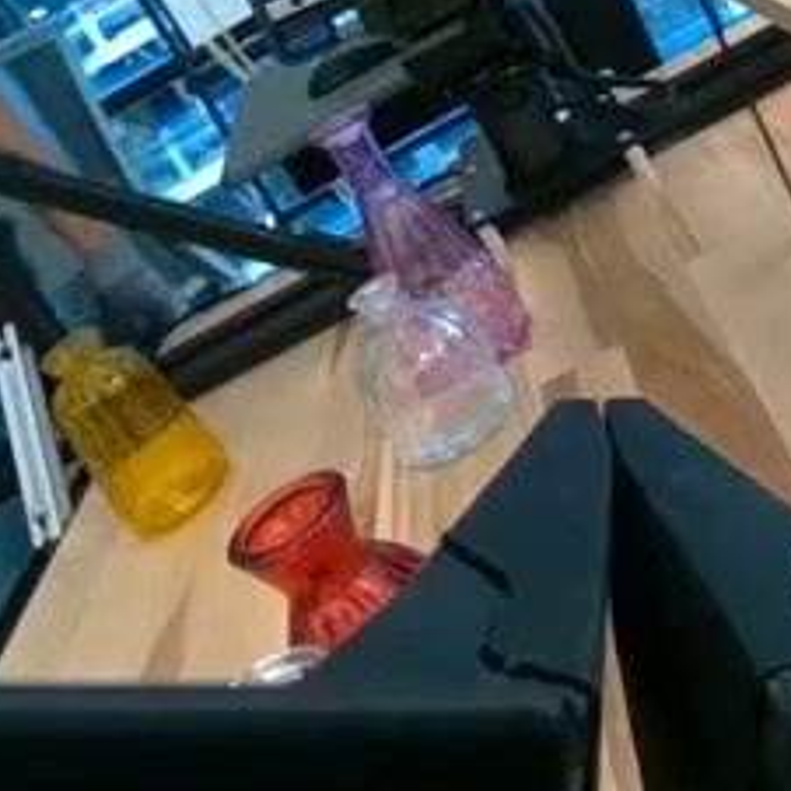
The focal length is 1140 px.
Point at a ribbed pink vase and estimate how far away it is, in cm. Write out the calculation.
Location: (425, 250)
Edges: (320, 135), (515, 355)
Size in the image = sqrt((515 - 320)**2 + (355 - 135)**2) = 294 px
True size ~ 15.1 cm
Distance from the camera = focal length * true size / size in the image = 1140 * 15.1 / 294 = 58.6 cm
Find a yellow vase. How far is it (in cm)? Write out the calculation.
Location: (152, 456)
Edges: (61, 343), (194, 510)
Size in the image = sqrt((194 - 61)**2 + (510 - 343)**2) = 213 px
True size ~ 11.5 cm
Distance from the camera = focal length * true size / size in the image = 1140 * 11.5 / 213 = 61.5 cm
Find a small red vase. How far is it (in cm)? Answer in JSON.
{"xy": [341, 575], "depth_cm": 31.1}
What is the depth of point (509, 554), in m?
0.07
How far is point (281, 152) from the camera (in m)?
1.08
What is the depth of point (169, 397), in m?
0.63
